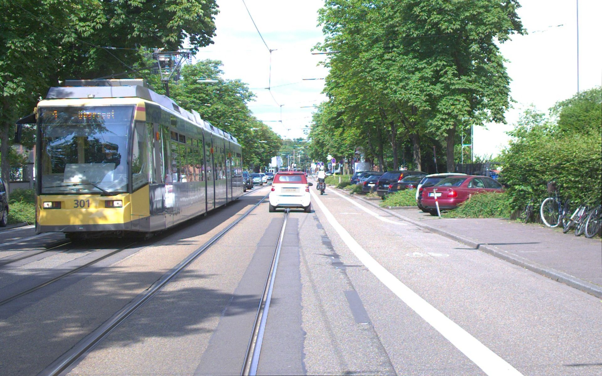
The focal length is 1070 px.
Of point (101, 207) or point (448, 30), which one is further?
point (448, 30)

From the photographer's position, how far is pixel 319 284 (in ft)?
48.2

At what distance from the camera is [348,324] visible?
35.4 feet

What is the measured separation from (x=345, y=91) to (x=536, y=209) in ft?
154

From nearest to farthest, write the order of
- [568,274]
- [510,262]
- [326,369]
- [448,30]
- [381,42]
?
[326,369] → [568,274] → [510,262] → [448,30] → [381,42]

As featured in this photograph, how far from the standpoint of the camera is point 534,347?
30.6 feet

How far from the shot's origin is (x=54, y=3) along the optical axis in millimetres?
34792

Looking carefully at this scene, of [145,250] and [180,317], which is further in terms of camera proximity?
[145,250]

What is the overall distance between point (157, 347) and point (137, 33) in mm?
37539

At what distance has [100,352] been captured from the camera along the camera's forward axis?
30.0 feet

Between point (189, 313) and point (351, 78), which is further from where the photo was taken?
point (351, 78)

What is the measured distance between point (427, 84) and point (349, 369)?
1449 inches

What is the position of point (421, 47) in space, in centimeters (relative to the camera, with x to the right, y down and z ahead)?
(519, -576, 4563)

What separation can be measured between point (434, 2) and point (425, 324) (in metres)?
34.7

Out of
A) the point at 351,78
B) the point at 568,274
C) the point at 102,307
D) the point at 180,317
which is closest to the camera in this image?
the point at 180,317

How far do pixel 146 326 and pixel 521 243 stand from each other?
1263 cm

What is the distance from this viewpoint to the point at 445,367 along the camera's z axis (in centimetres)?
834

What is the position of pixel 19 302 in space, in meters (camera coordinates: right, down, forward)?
(-3.33, 1.40, 12.79)

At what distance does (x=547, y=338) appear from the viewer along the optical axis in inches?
387

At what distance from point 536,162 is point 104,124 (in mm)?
12167

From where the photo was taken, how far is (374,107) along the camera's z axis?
7182cm

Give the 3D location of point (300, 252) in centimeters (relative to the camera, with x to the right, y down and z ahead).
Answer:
(3, 127, 2005)

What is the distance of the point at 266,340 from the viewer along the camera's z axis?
32.8 ft
